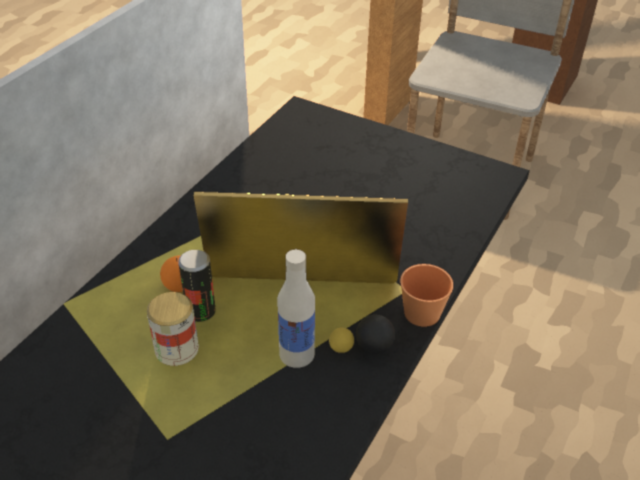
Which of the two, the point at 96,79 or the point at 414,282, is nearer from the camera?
the point at 414,282

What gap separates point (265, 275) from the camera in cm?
144.4

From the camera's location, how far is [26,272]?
1512 millimetres

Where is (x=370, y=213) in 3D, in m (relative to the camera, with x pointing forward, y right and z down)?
(1.298, 0.085, -0.045)

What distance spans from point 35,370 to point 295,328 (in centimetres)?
44.8

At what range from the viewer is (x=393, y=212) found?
1294mm

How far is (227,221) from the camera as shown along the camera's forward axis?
1329 millimetres

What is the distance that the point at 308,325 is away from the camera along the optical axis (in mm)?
1240

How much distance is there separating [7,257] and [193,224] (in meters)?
0.36

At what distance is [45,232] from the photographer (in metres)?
1.52

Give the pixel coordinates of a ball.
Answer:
(341, 340)

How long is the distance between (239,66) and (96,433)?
1.06 meters

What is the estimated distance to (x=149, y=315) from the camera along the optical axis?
1239 millimetres

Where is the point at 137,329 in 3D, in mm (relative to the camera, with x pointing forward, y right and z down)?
(1359, -322, 158)

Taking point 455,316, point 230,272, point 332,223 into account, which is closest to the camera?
point 332,223

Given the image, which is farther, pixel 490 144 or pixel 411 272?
pixel 490 144

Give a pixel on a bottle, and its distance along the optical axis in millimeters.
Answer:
(296, 314), 1211 millimeters

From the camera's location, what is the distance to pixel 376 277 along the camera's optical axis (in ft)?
4.71

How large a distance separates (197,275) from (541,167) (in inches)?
79.71
